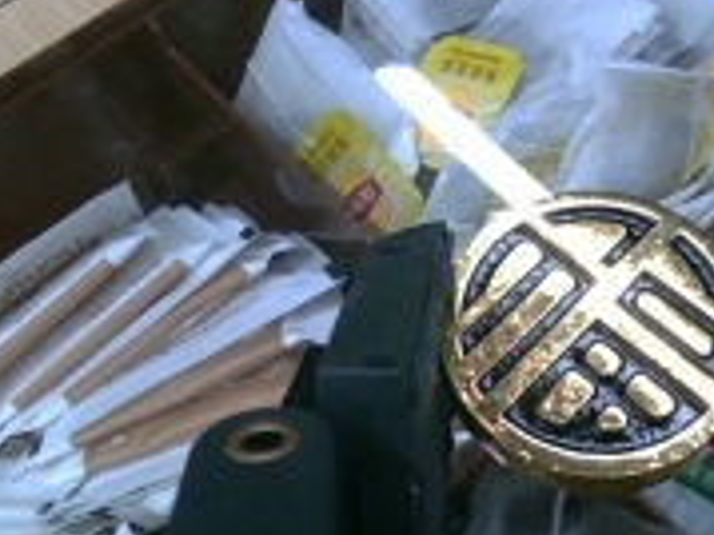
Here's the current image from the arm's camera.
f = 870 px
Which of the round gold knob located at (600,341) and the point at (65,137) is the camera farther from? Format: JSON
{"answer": "point at (65,137)"}

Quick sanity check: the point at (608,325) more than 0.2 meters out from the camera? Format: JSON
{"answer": false}

